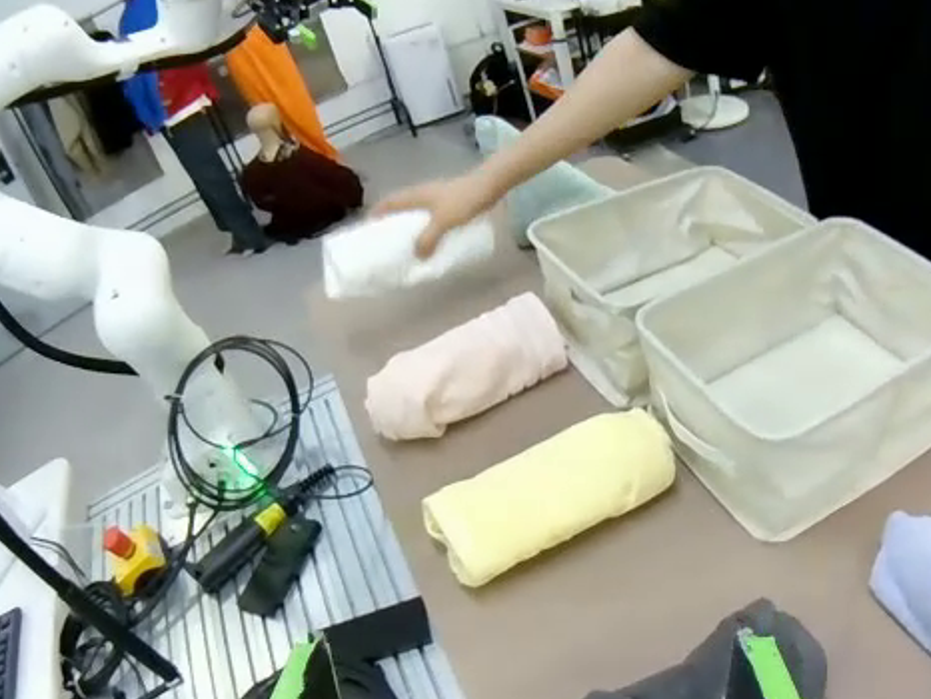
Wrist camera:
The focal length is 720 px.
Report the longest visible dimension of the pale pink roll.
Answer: 22.9 cm
